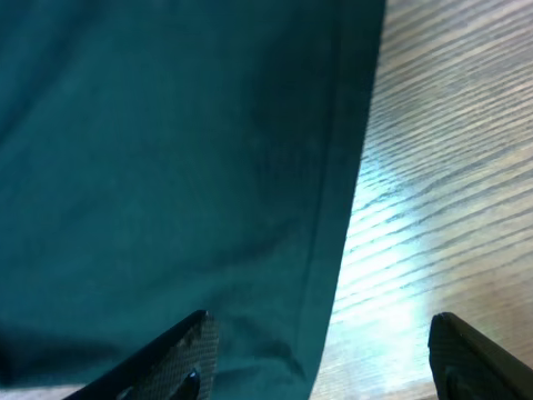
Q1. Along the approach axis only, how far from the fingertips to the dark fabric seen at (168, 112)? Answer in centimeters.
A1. 8.4 centimeters

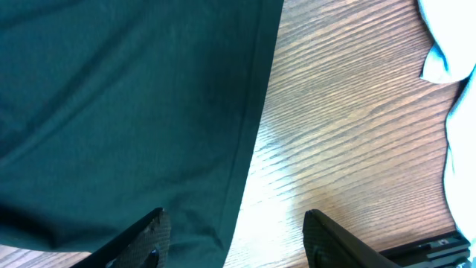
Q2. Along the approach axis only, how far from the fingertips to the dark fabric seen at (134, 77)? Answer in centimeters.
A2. 13.4 centimeters

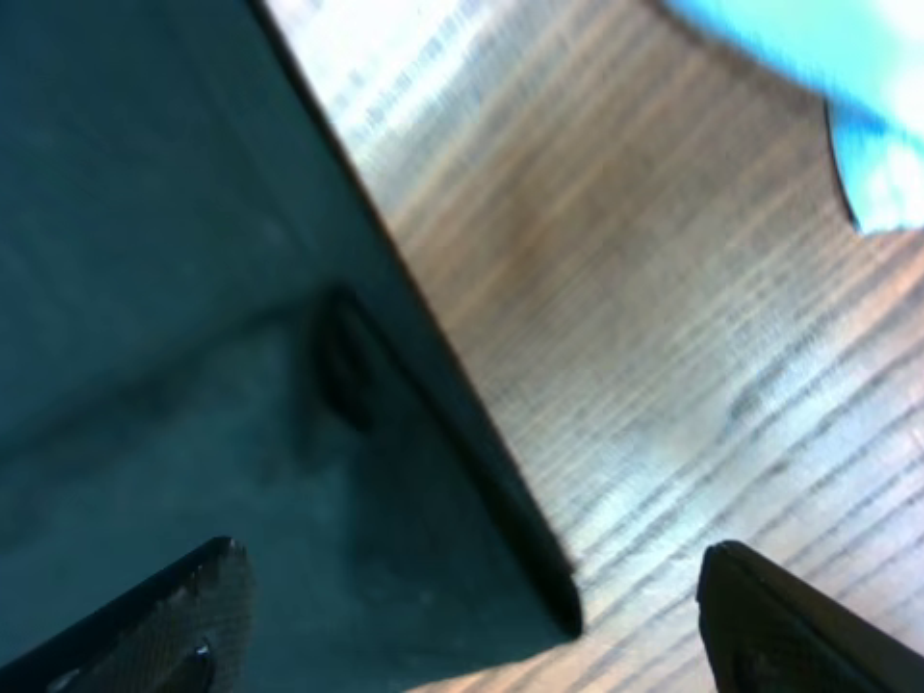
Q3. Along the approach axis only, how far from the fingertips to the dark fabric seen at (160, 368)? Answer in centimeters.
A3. 6.6 centimeters

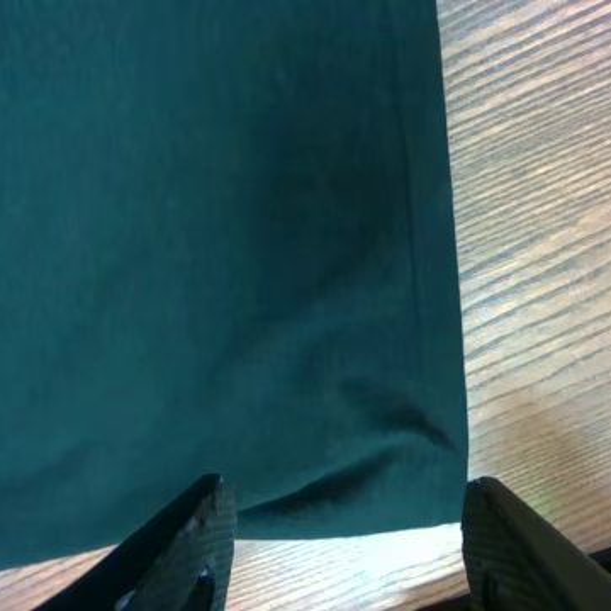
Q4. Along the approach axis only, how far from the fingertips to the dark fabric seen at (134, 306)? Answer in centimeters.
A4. 13.0 centimeters

